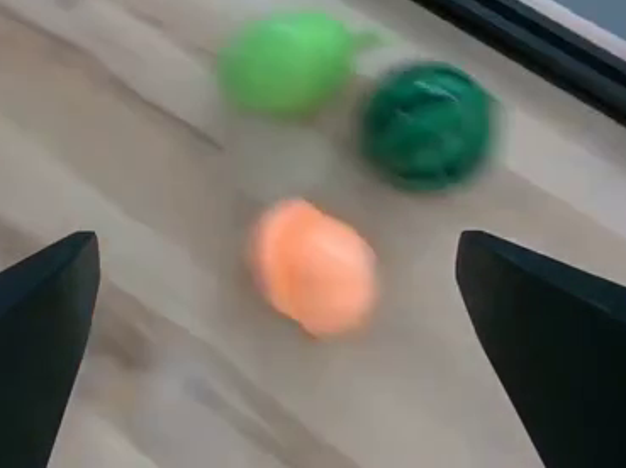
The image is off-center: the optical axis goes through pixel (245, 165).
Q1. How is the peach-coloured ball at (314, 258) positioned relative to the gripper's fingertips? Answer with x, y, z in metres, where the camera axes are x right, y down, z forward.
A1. 0.021, 0.024, 0.131

